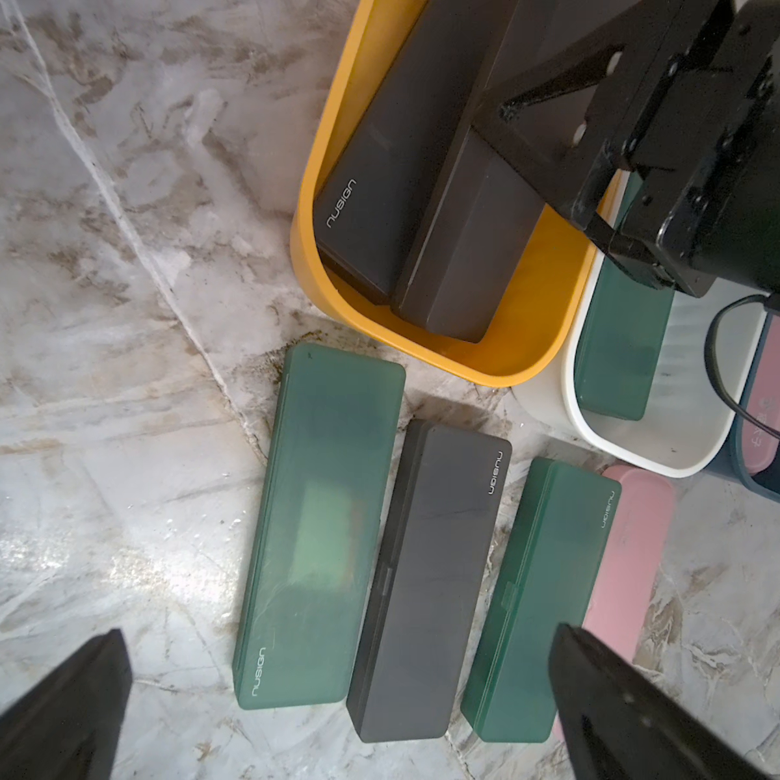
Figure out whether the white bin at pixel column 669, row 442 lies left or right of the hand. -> Going by the photo, right.
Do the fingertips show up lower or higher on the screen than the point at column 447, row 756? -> The fingertips are higher in the shot.
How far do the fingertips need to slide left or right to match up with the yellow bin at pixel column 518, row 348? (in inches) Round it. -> 4 in right, more or less.
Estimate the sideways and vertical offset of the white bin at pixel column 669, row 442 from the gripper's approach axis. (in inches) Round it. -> It's 9 in right and 3 in down in the gripper's frame.
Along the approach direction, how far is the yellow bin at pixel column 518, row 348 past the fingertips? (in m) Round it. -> 0.18 m along the approach axis.
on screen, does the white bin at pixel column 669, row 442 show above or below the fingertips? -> In the picture, the white bin at pixel column 669, row 442 is above the fingertips.
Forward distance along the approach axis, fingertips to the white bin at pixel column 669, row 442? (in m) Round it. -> Roughly 0.21 m.
